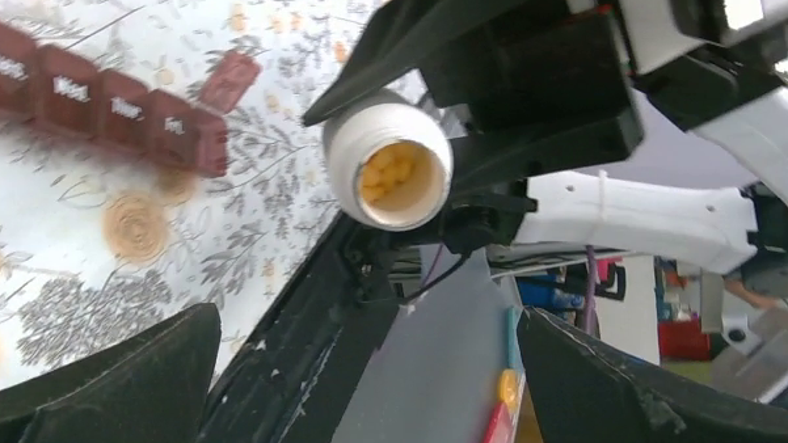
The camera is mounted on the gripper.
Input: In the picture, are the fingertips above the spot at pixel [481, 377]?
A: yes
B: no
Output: A
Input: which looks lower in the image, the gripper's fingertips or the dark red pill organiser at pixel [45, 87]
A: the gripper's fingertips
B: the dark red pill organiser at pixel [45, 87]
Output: A
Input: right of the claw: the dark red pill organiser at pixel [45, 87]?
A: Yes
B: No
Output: B
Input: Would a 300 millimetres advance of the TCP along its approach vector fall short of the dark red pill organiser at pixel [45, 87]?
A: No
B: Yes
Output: A
